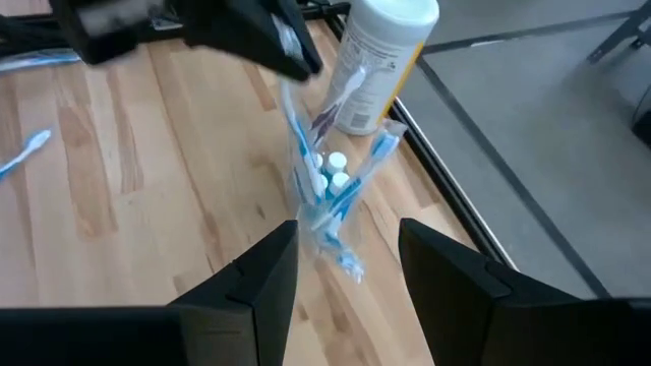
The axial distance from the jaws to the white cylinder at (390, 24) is 12.9 inches.
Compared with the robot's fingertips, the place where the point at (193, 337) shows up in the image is lower.
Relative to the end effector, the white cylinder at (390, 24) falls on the right.
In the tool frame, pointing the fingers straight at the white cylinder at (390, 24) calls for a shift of 2.6 inches to the right and 3.6 inches up.
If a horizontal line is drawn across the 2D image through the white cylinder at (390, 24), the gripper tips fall below it.
